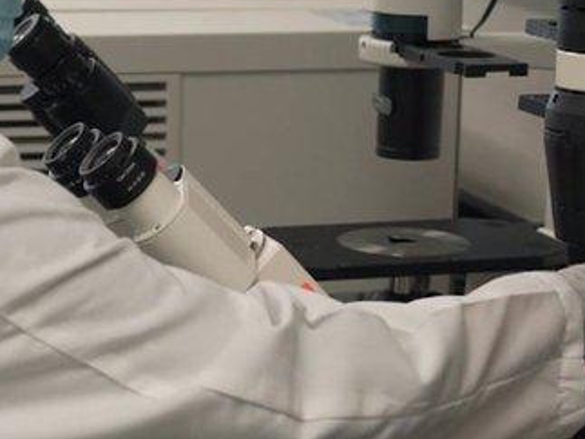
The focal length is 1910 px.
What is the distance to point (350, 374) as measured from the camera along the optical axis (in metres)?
1.05

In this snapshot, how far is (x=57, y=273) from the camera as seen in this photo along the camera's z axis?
0.98 meters

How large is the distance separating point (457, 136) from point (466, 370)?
0.96m

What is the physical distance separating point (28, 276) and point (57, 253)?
22 millimetres

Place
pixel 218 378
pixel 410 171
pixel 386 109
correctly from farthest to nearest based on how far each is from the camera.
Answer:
pixel 410 171 > pixel 386 109 > pixel 218 378

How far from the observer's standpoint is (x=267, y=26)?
1.99 m

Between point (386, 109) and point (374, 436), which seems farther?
point (386, 109)

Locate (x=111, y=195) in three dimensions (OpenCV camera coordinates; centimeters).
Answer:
(-11, -2, 120)

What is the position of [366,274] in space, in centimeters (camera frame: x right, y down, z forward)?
(6, 4, 147)

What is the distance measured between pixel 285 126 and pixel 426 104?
515 mm

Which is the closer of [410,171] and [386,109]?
[386,109]

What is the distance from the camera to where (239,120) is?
1.95 m

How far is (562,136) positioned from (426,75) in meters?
0.21

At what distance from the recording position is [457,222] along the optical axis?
167cm

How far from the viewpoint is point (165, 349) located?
3.29ft

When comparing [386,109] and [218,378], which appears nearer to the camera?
[218,378]

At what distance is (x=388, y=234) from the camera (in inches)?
61.8

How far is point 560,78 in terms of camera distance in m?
1.26

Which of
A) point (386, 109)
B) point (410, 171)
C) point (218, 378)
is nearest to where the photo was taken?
point (218, 378)

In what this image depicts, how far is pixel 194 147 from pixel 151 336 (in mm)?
940

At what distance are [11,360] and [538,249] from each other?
67 cm

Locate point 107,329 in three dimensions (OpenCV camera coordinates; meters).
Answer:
(-0.10, 0.06, 0.99)

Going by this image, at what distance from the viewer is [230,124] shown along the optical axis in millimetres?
1946
